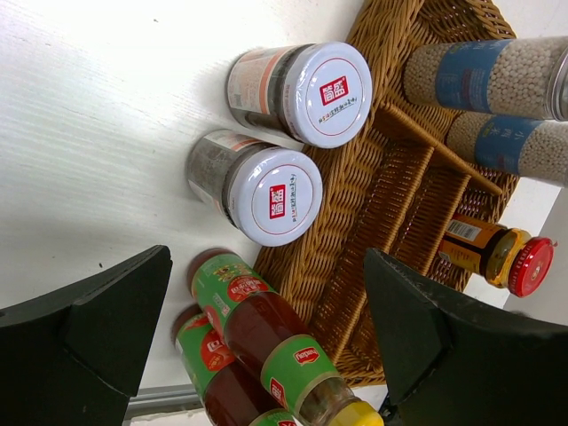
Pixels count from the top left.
**Question:** After a 5.7 cm push forward along its pointing axis, is the end effector still shy of the red cap at (x=529, y=270)?
**Answer:** Yes.

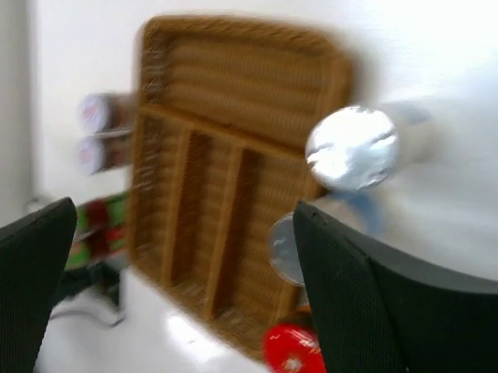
**Question:** After a 13 cm push forward along its pointing axis, is the end effector still shy of the wicker tray at (x=234, y=90)?
**Answer:** Yes.

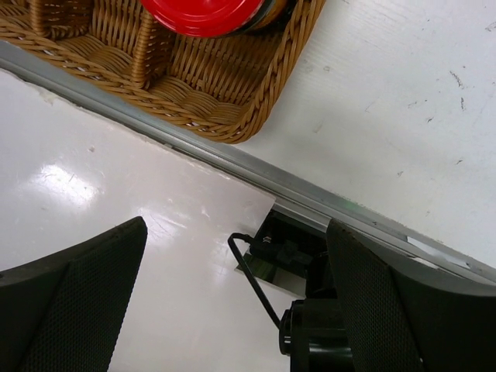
**Question:** After a 30 cm push forward along its pointing axis, is the end effector still shy of the wicker tray at (x=215, y=88)?
**Answer:** No.

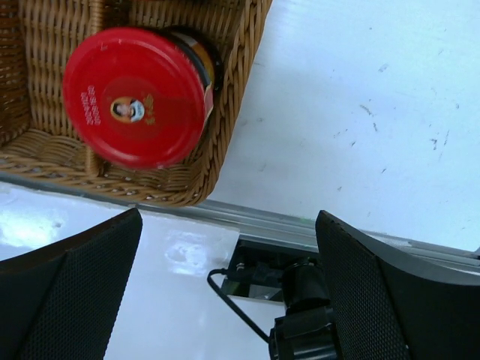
**Question:** After a 6 cm push forward along its pointing axis, is the end effector still shy of the red cap at (x=136, y=97)?
**Answer:** No.

